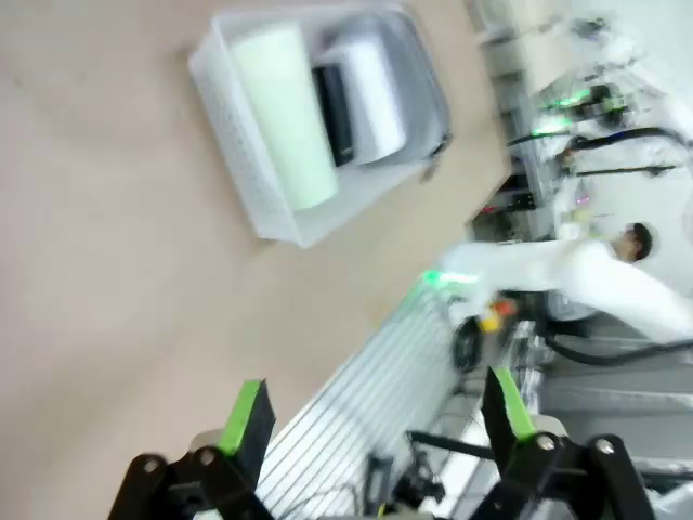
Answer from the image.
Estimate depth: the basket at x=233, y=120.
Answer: 29.7 centimeters
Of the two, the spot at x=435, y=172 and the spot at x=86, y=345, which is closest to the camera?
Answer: the spot at x=86, y=345
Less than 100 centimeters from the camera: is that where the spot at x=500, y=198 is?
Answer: no
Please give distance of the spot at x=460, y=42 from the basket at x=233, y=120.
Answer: 61.7 centimeters
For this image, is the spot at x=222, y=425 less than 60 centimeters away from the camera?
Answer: yes
